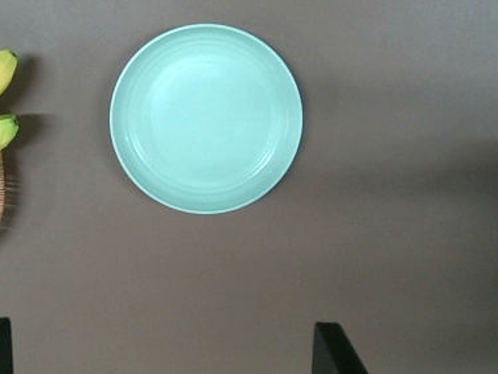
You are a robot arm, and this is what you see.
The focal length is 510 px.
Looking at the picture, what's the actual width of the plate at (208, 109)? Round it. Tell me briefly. For the plate at (208, 109), the width is 20 centimetres.
